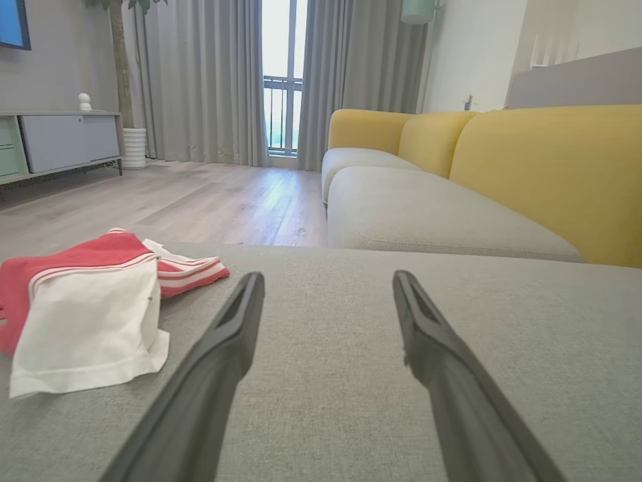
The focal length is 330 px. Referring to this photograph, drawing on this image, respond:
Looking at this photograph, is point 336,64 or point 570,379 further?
point 336,64

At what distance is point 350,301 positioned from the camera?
0.349m

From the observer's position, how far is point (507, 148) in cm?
119.4

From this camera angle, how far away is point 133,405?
0.220 metres

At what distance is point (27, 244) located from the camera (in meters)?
1.343

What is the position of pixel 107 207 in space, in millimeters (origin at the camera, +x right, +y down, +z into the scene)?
(-1237, -196, 1900)

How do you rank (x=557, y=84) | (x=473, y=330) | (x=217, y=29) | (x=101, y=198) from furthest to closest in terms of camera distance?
(x=217, y=29)
(x=101, y=198)
(x=557, y=84)
(x=473, y=330)

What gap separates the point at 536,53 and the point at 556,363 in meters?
1.978

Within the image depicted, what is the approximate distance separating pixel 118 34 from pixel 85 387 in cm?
353.2

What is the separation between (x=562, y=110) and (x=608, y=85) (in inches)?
13.01

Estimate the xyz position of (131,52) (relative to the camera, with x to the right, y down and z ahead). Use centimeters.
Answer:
(-190.3, -189.3, 331.4)

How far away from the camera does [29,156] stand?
5.998ft

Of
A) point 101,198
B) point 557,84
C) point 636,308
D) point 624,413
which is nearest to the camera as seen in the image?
point 624,413

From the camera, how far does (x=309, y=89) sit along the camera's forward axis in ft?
11.644

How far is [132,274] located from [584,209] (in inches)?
38.28

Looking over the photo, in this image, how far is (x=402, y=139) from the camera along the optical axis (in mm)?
2690

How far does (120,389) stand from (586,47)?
220.3 centimetres

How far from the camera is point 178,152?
3.733 meters

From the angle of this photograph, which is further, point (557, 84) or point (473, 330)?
point (557, 84)

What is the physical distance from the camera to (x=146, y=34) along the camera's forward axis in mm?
3358

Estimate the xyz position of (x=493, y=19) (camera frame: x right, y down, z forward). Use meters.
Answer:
(1.044, -1.338, 1.964)

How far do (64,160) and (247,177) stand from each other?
1414 millimetres
